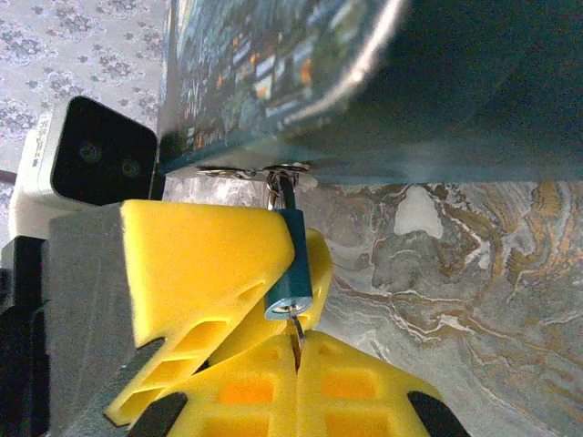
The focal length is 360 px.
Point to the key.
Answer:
(297,330)

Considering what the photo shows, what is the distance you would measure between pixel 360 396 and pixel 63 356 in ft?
0.225

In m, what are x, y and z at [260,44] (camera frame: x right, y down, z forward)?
(-0.005, -0.029, 0.059)

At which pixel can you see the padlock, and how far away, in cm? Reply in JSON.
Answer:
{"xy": [293, 264], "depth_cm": 9.1}

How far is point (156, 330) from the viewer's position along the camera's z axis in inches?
2.88

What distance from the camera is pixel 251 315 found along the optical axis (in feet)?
0.383

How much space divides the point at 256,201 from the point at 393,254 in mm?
138

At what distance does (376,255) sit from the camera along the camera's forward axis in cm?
14.0

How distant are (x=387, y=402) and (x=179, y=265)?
0.050 metres

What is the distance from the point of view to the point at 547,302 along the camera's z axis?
86mm

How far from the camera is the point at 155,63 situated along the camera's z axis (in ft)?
2.077

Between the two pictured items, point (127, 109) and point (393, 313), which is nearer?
point (393, 313)

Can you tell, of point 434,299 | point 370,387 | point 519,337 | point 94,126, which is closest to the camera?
point 370,387

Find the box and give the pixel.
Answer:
[383, 82]

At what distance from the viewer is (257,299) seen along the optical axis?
0.087 meters

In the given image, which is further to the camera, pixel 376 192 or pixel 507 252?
pixel 376 192

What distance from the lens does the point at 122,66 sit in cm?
60.8

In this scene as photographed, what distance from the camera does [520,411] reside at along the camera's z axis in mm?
90

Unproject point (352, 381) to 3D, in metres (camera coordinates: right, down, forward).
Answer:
(0.012, 0.033, 0.072)

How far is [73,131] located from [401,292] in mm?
137
